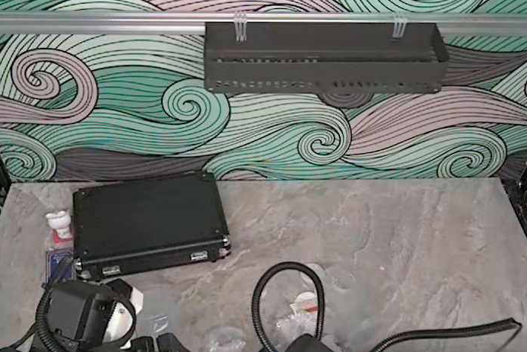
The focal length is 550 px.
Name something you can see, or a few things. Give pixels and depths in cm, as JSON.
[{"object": "white pink small bottle", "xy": [63, 239], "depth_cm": 110.8}, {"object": "black ribbed case", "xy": [160, 222], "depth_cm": 108.0}]
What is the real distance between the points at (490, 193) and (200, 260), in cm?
66.6
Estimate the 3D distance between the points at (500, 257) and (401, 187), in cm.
25.5
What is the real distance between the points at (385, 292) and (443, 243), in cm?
18.2
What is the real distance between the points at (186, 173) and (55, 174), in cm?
31.0
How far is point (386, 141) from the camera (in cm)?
120.3
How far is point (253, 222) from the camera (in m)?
1.166
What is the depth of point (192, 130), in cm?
117.1
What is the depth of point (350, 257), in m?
1.107
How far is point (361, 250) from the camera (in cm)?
112.2
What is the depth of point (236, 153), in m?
1.209
